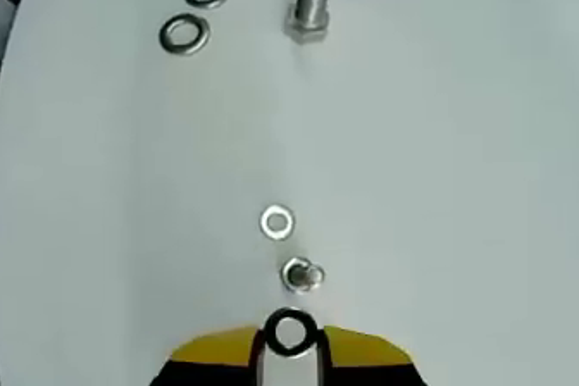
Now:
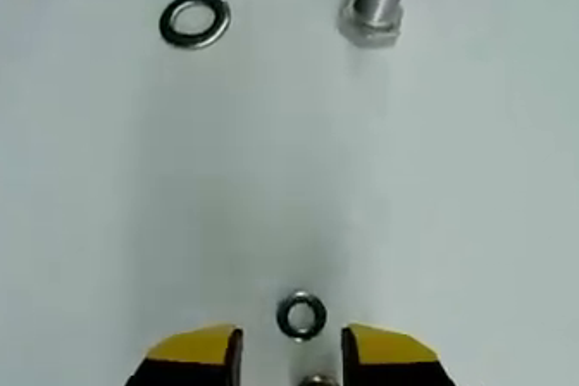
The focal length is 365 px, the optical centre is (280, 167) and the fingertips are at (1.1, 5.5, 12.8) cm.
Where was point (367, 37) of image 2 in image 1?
[305, 35]
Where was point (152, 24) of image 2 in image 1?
[153, 39]
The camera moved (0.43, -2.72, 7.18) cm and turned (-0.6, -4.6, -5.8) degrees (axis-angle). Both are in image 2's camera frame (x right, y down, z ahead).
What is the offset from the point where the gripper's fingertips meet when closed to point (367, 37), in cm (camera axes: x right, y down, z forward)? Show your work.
Same point in image 1: (305, 35)
Lens distortion: too large to triangulate
Estimated depth ≈ 16.0 cm
Right of the camera ≈ 4.1 cm
Down from the camera ≈ -6.1 cm
From the fingertips = (right, down, depth) − fingertips = (4.1, -6.1, 16.0) − (1.1, 5.5, 12.8) = (3.0, -11.6, 3.2) cm
Between the fingers? no
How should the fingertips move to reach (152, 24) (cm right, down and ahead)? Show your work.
Same point in image 1: (153, 39)
Lens distortion: large, but it has little effect on this depth
Without the rotation = (153, 39) rotated by (0.6, 4.6, 5.8) degrees = (198, 27)
Disparity in x = 198 − 152 = 46 px
Pixels from centre = 198 − 280 = -82 px
Depth = (focal length × move right − pixels from centre × move ahead) / disparity = (365 × 0.43 − (-82) × 7.18) / 46 = (156.95 − (-588.76)) / 46 = 745.71 / 46 = 16.2 cm
Right of the camera ≈ -6.3 cm
Down from the camera ≈ -7.0 cm
From the fingertips = (right, down, depth) − fingertips = (-6.3, -7.0, 16.2) − (1.1, 5.5, 12.8) = (-7.4, -12.5, 3.4) cm
Between the fingers? no
